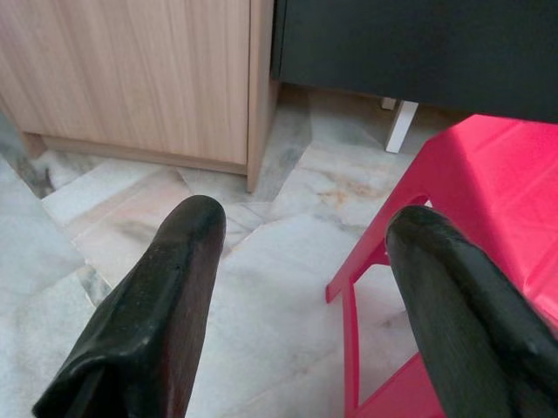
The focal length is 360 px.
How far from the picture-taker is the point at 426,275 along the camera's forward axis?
8.1 cm

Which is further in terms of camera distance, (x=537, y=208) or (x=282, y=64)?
(x=282, y=64)

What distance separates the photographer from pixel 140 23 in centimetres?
63.3

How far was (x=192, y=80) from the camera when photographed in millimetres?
703

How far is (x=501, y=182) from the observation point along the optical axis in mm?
309

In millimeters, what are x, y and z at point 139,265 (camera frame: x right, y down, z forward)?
(-27, 11, 68)

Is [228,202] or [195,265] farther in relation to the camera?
[228,202]

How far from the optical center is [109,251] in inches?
30.05

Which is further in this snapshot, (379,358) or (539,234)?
(379,358)

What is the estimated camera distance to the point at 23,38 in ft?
2.255

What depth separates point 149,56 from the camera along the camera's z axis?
2.223 ft

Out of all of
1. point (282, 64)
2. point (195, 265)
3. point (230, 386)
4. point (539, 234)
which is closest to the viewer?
point (195, 265)

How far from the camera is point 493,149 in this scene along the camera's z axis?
0.345 meters

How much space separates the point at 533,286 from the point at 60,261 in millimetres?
805

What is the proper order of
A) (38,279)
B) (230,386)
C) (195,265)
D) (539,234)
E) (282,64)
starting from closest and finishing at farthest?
1. (195,265)
2. (539,234)
3. (230,386)
4. (38,279)
5. (282,64)

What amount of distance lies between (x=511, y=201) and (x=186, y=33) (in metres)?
0.583

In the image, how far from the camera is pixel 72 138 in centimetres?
85.7

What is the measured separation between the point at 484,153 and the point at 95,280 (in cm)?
71.1

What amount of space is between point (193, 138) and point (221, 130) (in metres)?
0.074

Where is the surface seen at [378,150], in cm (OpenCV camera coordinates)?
(30.2, -17.3, 109.6)

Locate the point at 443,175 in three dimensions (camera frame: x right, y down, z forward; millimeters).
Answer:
(164, -31, 358)

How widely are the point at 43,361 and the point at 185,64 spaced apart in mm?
589

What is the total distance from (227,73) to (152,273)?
2.219 ft
